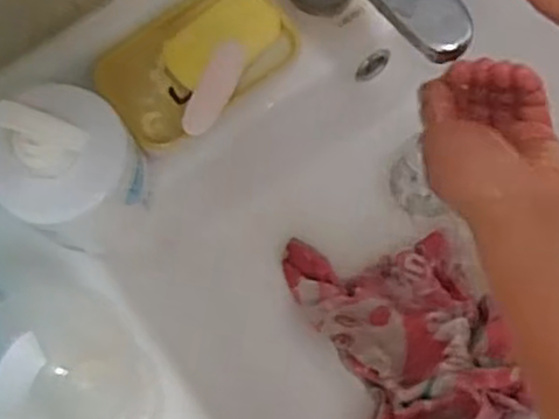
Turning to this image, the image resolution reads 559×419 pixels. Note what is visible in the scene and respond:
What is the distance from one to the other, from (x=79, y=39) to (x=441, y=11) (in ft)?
0.813

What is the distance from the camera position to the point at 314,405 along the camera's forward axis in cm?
59.4

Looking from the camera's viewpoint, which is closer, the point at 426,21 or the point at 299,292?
the point at 426,21

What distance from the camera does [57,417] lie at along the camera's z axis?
499 mm

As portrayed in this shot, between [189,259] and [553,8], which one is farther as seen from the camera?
[189,259]

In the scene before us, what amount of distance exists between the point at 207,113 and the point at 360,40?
12.7cm

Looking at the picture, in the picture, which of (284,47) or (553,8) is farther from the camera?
(284,47)

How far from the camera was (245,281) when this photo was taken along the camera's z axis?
62.6 cm

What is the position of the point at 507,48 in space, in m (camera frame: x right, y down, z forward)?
(0.195, -0.138, 0.669)

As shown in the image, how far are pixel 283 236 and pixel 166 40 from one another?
192mm

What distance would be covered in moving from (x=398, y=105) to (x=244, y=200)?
0.151 metres

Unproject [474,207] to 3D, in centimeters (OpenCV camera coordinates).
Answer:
(10.1, -0.1, 40.6)

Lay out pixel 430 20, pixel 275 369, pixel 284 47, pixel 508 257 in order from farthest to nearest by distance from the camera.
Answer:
pixel 275 369, pixel 284 47, pixel 430 20, pixel 508 257

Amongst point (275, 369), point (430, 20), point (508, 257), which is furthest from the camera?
point (275, 369)

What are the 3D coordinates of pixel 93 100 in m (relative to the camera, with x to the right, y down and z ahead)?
(-0.107, -0.062, 0.459)

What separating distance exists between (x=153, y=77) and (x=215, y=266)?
0.156 metres

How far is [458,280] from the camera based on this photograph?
631 millimetres

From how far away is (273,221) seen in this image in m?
0.648

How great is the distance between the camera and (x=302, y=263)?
0.641m

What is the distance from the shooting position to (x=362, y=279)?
0.628 meters

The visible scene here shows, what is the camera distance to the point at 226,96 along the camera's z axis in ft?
1.751

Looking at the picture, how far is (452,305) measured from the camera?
0.620m

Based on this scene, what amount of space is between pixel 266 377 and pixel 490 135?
0.263 m
